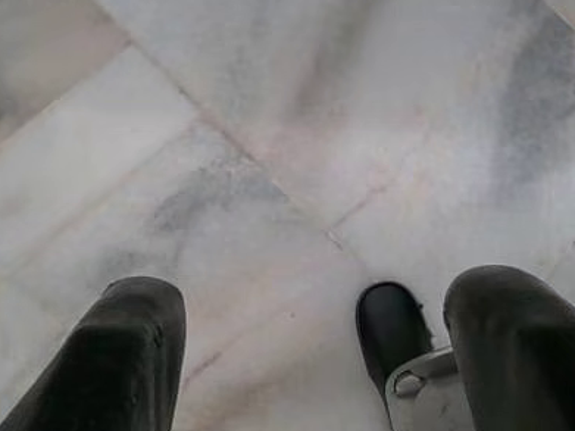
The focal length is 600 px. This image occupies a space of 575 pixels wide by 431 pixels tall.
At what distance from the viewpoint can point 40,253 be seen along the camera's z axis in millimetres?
655

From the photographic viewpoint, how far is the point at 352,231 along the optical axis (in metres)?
0.628

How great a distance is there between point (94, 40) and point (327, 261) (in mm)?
349

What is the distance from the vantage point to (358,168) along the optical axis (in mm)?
632

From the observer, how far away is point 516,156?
2.056 ft

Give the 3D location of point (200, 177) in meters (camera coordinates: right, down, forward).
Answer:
(-0.093, -0.040, 0.643)

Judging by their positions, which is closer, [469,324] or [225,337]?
[469,324]

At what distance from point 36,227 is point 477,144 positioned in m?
0.487

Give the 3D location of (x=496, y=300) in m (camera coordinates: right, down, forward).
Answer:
(0.031, 0.013, 0.088)

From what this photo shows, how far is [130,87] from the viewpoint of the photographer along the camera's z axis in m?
0.655

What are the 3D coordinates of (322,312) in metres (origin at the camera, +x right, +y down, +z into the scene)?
(0.038, 0.104, 0.624)

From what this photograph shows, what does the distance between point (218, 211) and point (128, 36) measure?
0.215 metres

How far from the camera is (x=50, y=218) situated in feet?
2.150

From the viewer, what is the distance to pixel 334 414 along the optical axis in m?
0.617

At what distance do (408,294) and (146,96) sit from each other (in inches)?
13.80

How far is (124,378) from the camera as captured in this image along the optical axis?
2.57 inches

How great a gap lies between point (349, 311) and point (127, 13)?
0.400 meters

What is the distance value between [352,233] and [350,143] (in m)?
0.094

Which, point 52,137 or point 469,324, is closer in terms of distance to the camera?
point 469,324

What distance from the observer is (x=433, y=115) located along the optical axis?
634 millimetres
